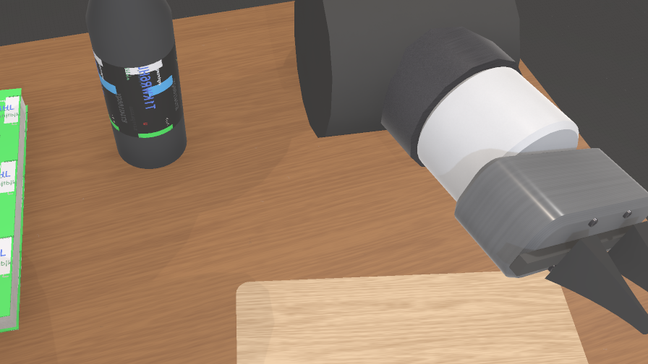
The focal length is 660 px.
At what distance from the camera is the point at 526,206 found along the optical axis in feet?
0.965

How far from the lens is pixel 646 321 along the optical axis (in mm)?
289

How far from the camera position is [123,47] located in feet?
1.497

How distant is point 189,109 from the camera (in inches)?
23.94

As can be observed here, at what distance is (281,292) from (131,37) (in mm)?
214

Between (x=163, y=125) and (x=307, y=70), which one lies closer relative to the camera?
(x=307, y=70)

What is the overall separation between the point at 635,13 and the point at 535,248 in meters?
2.102

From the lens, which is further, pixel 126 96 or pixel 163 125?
pixel 163 125

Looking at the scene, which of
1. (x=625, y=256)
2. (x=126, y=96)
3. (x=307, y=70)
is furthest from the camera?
(x=126, y=96)

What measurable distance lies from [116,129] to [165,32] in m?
0.108

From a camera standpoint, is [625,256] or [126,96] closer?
[625,256]

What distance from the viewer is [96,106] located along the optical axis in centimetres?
60.1

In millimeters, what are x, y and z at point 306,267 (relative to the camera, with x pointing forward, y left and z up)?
(514, 14, -67)

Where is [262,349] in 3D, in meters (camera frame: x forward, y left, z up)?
(0.469, 0.044, -0.120)

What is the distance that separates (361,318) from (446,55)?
22.1 centimetres

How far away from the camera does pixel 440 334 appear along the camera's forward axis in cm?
48.8

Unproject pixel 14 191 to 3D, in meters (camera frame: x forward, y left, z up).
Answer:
(0.509, 0.240, -0.008)

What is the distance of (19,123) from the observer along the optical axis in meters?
0.560

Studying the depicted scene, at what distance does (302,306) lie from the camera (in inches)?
19.41

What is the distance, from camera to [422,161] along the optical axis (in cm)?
37.5

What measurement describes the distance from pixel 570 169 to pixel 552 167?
0.56 inches

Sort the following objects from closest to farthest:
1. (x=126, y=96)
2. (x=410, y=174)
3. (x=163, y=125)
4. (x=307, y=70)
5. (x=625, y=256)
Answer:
(x=625, y=256)
(x=307, y=70)
(x=126, y=96)
(x=163, y=125)
(x=410, y=174)

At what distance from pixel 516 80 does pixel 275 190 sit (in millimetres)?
261
